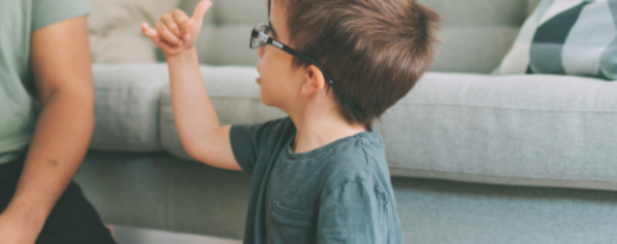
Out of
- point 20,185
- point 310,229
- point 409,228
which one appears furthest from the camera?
point 409,228

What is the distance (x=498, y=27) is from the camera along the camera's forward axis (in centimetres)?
191

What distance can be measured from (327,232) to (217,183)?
2.25 feet

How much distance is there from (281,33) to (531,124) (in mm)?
451

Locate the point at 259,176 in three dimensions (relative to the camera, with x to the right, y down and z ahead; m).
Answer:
(-0.06, 0.06, 1.05)

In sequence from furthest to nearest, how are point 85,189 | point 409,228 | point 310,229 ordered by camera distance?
point 85,189 → point 409,228 → point 310,229

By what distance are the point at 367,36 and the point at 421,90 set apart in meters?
0.41

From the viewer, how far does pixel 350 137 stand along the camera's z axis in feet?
3.12

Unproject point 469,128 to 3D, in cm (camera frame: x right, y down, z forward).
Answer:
(23, 1, 129)

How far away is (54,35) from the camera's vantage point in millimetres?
1280

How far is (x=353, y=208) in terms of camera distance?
88 centimetres

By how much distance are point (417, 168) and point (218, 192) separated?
381 millimetres

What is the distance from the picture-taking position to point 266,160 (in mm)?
1059

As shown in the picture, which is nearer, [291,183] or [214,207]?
[291,183]

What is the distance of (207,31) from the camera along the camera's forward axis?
7.26 ft

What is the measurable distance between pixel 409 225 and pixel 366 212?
53cm

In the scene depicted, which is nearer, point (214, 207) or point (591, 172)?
point (591, 172)

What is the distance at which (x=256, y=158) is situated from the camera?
1102mm

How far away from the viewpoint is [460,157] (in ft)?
4.25

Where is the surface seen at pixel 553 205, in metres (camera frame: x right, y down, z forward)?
(0.34, 0.12, 1.31)

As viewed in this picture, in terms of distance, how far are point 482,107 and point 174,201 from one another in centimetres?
60

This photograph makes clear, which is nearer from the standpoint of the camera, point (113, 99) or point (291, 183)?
point (291, 183)

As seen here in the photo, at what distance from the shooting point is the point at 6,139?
1246mm
